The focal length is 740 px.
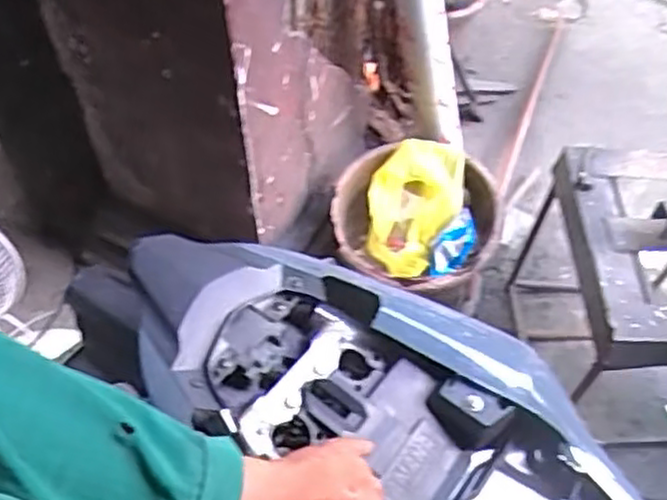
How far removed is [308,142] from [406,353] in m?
0.852

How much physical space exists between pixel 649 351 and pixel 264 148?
764 mm

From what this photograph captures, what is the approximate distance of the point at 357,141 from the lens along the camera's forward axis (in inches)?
73.68

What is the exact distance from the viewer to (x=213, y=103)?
1278mm

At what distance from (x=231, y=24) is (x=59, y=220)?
870 mm

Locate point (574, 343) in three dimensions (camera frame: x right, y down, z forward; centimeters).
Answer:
(57.3, 22.2, 169.5)

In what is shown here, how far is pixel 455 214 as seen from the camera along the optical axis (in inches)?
60.75

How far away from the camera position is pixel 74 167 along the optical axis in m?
1.650

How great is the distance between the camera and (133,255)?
71.0cm

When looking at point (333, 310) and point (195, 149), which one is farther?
point (195, 149)

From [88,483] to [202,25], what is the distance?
0.813 m

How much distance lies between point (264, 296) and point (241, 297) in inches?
0.89

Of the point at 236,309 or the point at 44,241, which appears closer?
the point at 236,309

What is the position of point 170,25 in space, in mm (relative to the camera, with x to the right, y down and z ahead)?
(-247, -343, 1183)

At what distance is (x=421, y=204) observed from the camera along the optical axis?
1.570 m

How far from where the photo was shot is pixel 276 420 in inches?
26.85

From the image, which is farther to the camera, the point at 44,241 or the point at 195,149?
the point at 44,241

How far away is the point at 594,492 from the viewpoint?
28.57 inches

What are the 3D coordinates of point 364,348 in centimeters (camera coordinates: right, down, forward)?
(3.2, 10.0, 73.8)

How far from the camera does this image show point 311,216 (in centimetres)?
166.4

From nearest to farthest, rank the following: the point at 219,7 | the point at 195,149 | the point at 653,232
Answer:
the point at 219,7 < the point at 653,232 < the point at 195,149

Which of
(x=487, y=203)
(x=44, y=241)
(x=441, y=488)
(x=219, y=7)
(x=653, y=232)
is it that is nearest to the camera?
(x=441, y=488)

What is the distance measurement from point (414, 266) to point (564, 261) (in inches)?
20.41
